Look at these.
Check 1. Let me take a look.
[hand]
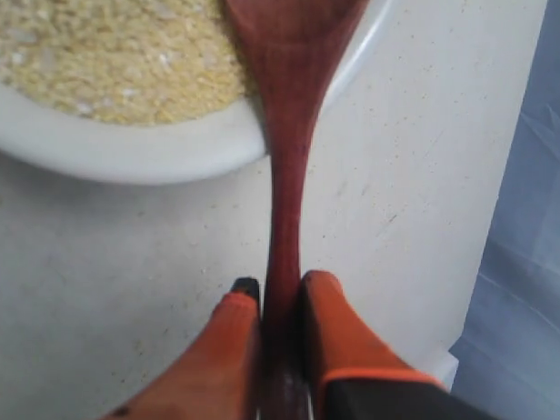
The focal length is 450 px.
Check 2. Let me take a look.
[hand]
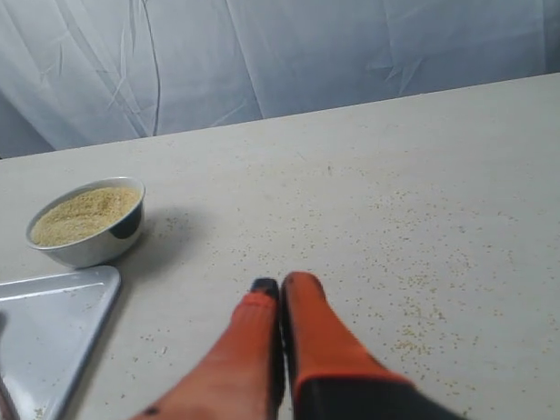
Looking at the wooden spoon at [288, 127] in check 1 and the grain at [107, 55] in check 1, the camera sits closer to the grain.
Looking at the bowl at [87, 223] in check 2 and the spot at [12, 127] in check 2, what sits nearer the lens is the bowl at [87, 223] in check 2.
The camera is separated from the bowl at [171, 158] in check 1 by 98 mm.
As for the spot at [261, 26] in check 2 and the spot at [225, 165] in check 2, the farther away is the spot at [261, 26] in check 2.
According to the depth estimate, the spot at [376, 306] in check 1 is 380 mm from the camera.
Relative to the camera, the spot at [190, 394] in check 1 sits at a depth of 69 mm.
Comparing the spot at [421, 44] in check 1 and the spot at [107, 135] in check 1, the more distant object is the spot at [421, 44] in check 1.
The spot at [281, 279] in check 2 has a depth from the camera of 405 mm.
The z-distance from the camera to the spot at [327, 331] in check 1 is 89 mm.
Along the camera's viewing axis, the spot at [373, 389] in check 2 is 69 mm out.
